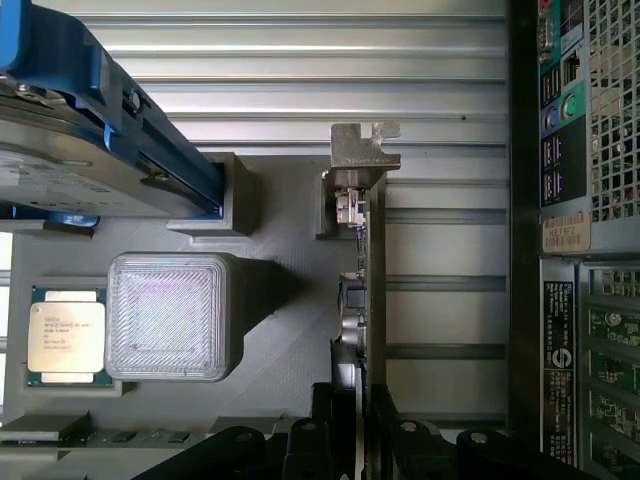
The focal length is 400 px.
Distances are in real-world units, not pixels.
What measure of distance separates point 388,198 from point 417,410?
125mm

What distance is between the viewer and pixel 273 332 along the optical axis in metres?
0.23

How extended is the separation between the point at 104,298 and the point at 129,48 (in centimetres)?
15.6

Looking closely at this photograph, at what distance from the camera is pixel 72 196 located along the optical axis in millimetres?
166

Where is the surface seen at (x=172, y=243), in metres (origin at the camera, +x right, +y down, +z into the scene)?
(-0.085, -0.001, 0.229)

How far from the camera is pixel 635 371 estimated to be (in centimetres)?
18.3

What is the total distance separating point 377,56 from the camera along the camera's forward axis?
9.51 inches

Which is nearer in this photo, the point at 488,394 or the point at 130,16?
the point at 488,394

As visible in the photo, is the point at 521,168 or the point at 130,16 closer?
the point at 521,168

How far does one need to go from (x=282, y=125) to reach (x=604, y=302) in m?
0.20

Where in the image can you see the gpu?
(376,300)

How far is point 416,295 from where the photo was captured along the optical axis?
0.23m

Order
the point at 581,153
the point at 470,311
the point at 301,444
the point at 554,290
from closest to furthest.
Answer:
the point at 301,444 < the point at 581,153 < the point at 554,290 < the point at 470,311

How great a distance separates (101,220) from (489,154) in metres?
0.23

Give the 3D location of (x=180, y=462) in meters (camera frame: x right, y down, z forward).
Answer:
(-0.030, 0.048, 0.086)

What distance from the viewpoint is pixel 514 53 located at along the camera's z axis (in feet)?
0.72

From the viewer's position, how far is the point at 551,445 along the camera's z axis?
0.20 metres

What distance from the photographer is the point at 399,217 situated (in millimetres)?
235
